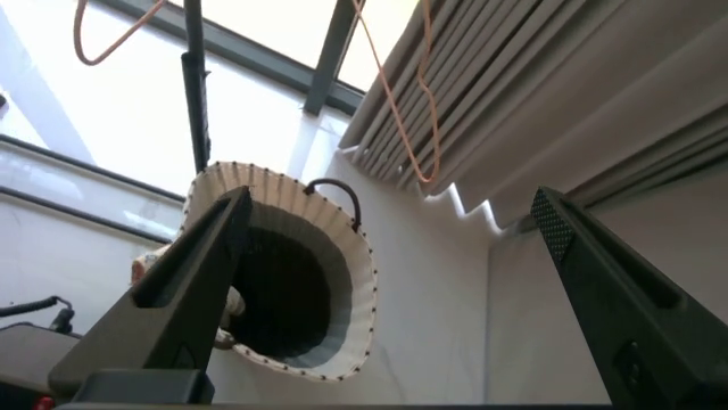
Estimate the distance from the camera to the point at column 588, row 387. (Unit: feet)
3.2 feet
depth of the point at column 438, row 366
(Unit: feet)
4.1 feet
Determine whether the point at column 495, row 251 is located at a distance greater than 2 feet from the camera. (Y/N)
Y
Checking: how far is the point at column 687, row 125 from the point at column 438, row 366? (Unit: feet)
3.2 feet
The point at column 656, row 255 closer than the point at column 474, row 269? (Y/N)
Y
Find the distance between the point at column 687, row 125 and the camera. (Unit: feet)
2.9 feet
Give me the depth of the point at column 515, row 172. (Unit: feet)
4.0 feet
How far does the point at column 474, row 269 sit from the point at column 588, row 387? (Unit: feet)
1.8 feet
